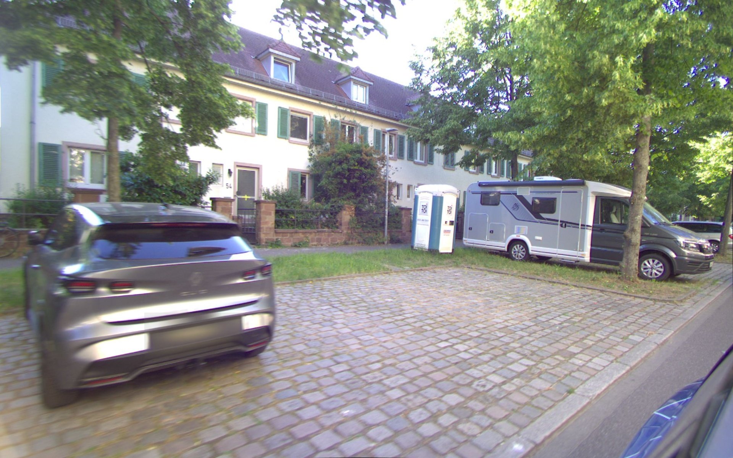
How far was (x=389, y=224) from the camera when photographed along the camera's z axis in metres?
16.7

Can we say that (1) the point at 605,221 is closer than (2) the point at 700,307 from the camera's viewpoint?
No

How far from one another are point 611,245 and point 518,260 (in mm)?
2432

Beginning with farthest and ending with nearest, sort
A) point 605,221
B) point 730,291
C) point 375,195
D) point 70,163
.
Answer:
point 375,195 > point 70,163 > point 605,221 > point 730,291

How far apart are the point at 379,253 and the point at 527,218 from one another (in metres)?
5.02

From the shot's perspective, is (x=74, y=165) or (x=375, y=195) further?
(x=375, y=195)

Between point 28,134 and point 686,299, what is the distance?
57.9 feet

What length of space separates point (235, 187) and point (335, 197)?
4.30 m

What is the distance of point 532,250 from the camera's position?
1215 centimetres

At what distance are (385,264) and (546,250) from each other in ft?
18.7

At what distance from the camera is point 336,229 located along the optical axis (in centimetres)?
1443

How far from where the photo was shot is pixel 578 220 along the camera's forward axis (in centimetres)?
1110

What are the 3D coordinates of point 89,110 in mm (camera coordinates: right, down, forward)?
(-3555, -1432, 4955)

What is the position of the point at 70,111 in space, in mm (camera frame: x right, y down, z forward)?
(-3737, -1404, 4871)

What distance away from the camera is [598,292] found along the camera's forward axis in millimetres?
7741

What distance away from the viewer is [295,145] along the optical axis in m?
17.8

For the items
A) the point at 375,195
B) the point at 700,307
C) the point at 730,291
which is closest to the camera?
the point at 700,307

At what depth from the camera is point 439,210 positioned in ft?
40.0

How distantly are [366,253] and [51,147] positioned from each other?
1051 cm

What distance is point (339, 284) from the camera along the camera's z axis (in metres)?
7.46

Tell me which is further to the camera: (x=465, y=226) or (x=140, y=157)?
(x=465, y=226)

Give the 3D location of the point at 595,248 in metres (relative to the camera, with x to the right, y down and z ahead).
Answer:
(6.68, 0.65, 10.81)

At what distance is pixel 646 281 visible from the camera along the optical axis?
8.59m
